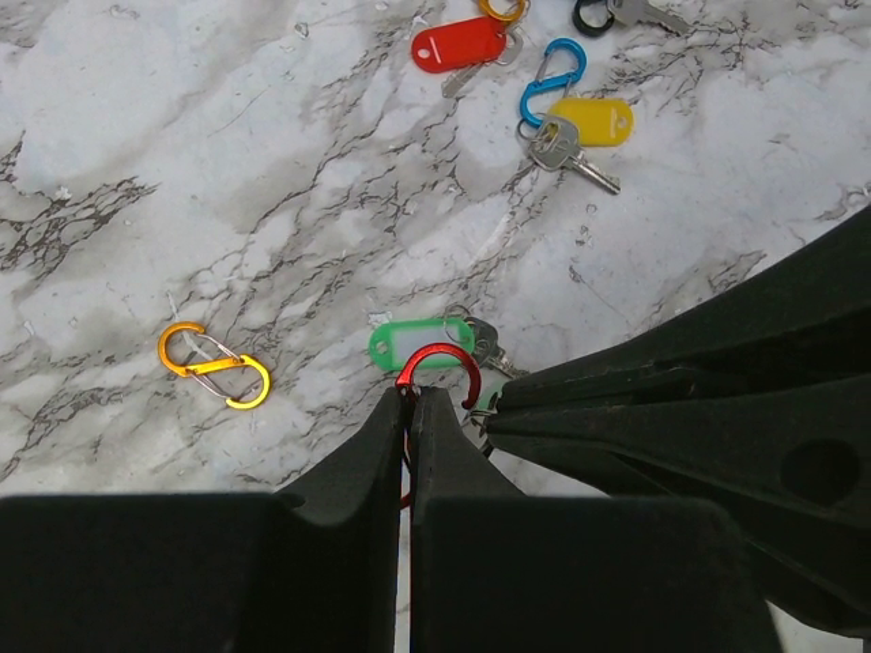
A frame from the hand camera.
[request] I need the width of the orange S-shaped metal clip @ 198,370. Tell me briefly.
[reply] It measures about 0.019 meters.
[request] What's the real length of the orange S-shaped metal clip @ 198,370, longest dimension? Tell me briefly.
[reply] 0.051 meters.
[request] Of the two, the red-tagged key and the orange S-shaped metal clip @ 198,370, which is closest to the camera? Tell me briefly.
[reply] I'd say the orange S-shaped metal clip.
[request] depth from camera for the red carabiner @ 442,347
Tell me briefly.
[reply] Roughly 0.152 meters from the viewpoint.
